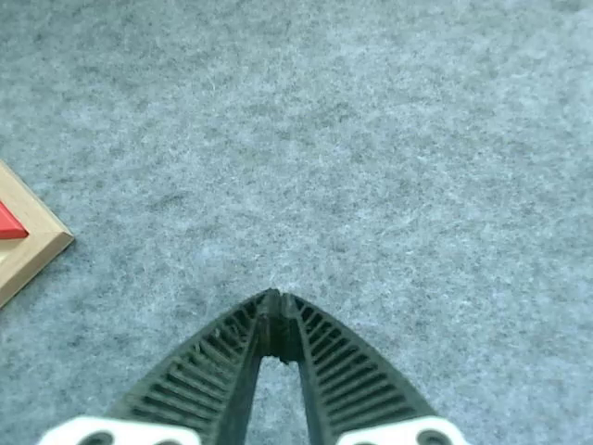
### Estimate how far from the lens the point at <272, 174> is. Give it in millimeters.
About 175 millimeters from the camera.

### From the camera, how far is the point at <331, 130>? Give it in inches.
It's 7.1 inches away.

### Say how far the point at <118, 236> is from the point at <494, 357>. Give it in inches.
Estimated: 5.9 inches.

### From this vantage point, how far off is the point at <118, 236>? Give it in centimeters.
17.1 centimeters.

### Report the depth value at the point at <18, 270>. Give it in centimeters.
I'd estimate 16.2 centimeters.

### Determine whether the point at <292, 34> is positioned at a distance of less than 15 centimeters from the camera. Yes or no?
no

